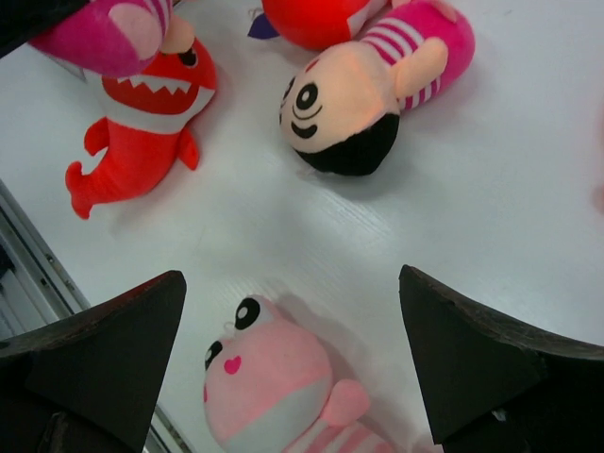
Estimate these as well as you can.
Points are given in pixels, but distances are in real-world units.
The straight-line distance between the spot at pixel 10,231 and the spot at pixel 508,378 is 24 in.
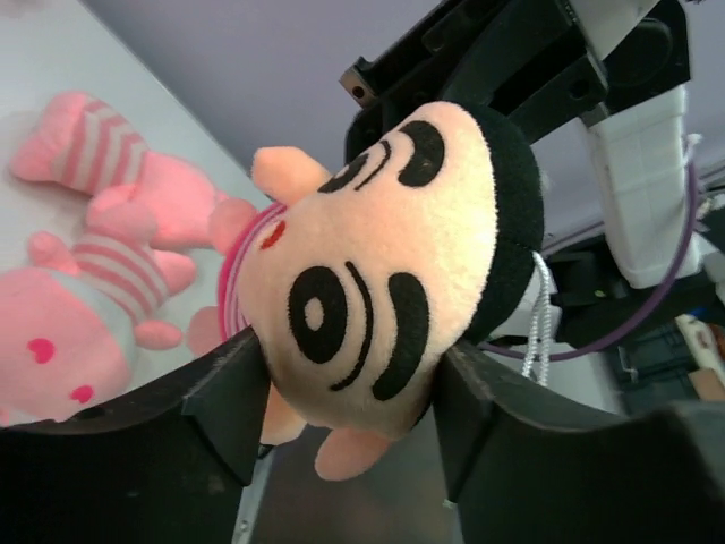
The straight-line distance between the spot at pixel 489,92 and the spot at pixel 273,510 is 18 in.
